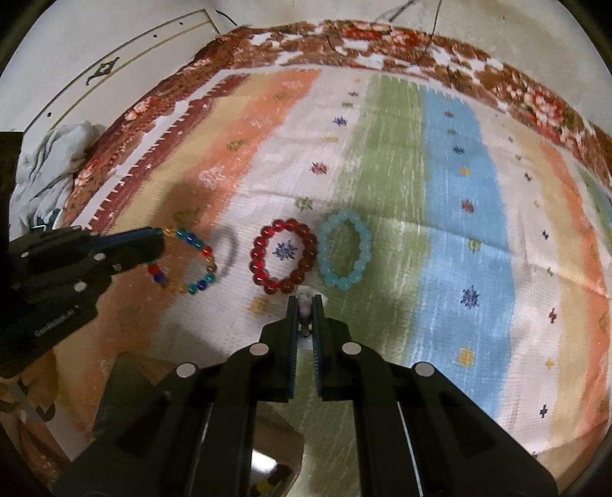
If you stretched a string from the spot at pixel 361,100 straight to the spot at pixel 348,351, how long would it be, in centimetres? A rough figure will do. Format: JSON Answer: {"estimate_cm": 42}
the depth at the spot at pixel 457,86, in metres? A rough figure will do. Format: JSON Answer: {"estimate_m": 0.40}
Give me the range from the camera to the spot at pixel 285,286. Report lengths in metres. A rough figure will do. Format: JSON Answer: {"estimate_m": 0.20}
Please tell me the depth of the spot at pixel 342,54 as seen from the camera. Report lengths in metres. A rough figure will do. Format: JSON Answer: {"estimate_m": 0.48}
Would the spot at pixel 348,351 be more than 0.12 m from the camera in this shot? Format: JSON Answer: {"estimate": false}
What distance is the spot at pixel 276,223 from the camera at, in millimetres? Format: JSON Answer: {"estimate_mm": 236}
